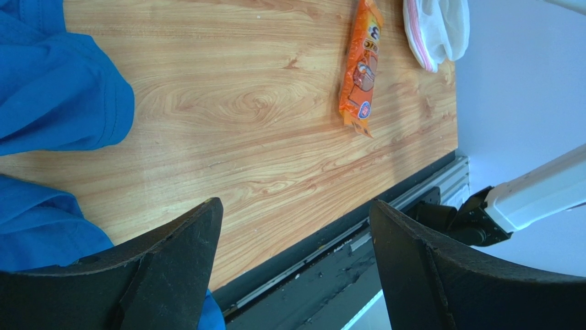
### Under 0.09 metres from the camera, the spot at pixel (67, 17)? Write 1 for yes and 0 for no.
0

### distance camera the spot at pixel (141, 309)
Its depth is about 0.071 metres.

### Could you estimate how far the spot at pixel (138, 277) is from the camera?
Its depth is about 0.070 metres.

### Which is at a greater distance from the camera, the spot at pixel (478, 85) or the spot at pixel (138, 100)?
The farther one is the spot at pixel (478, 85).

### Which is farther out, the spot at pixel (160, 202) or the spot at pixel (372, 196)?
The spot at pixel (372, 196) sits farther back.

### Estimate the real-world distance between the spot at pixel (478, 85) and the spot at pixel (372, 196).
Around 0.450 metres, point to point.

